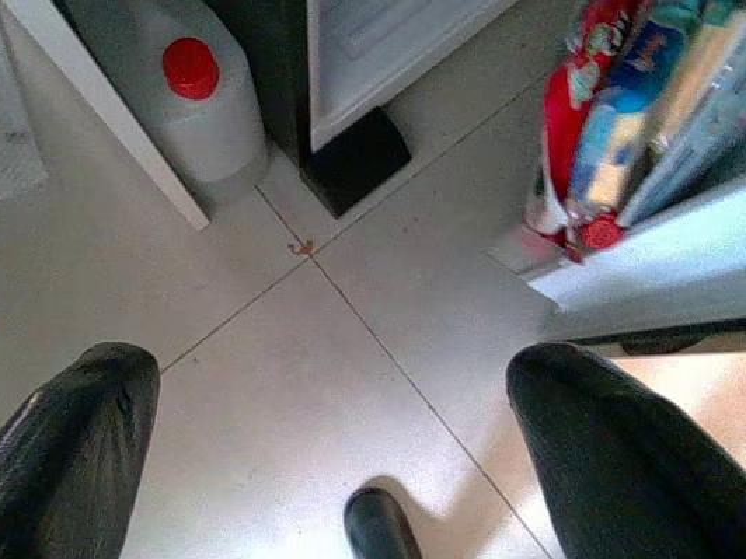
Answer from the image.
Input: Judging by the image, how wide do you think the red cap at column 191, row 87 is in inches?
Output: 1.7 inches
